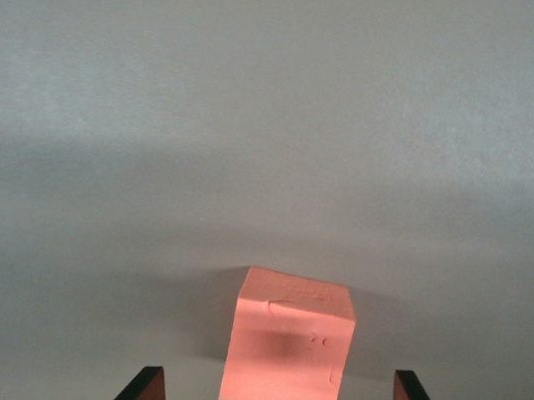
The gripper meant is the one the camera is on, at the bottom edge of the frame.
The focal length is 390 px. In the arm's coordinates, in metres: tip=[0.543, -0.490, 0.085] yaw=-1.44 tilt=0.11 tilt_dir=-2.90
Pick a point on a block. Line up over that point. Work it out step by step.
Block: pixel (293, 328)
Spot straight below the gripper: (283, 352)
Gap right in the image ≈ 0.006 m
Gap up in the image ≈ 0.013 m
Image right, in the arm's axes = (cos(yaw), sin(yaw)) = (cos(-1.44), sin(-1.44)) = (0.130, -0.991)
Image up, in the arm's axes = (-sin(yaw), cos(yaw)) = (0.991, 0.130)
Move = gap right * image right + gap up * image up = 0.006 * (0.130, -0.991) + 0.013 * (0.991, 0.130) = (0.014, -0.004) m
New position = tip + move = (0.543, -0.490) + (0.014, -0.004) = (0.557, -0.494) m
Length of the move = sqrt(0.014^2 + (-0.004)^2) = 0.015 m
Already lined up (within 0.02 m)? 0.015 < 0.02, so yes
